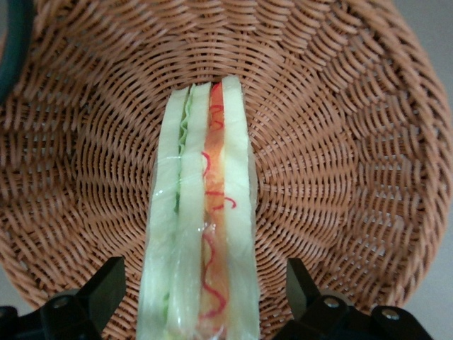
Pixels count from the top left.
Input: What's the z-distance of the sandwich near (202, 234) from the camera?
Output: 121 millimetres
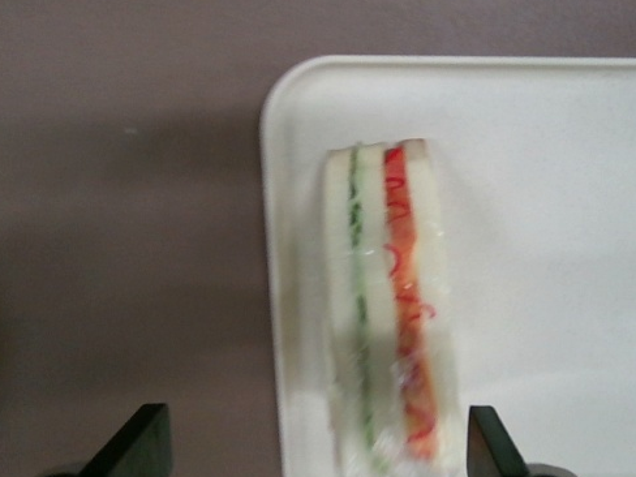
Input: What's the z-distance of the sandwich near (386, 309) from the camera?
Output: 189 millimetres
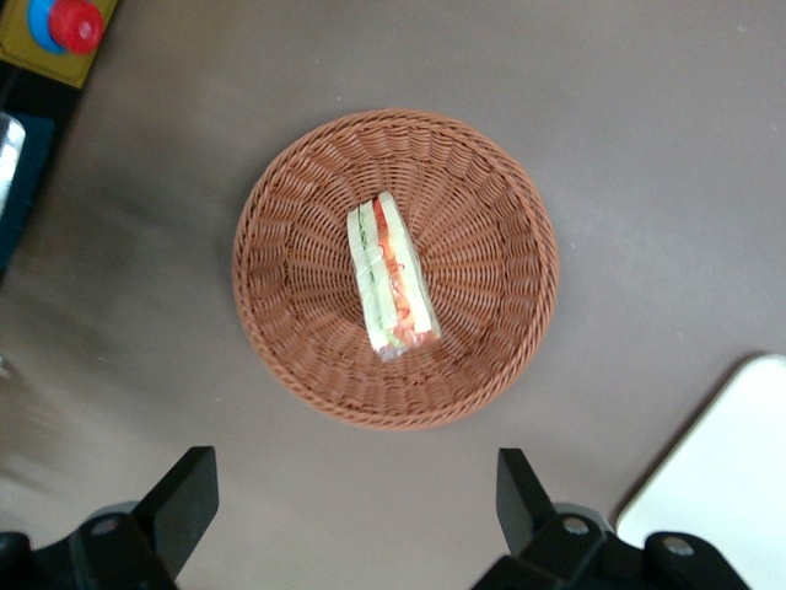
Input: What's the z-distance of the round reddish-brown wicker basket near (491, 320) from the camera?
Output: 474 millimetres
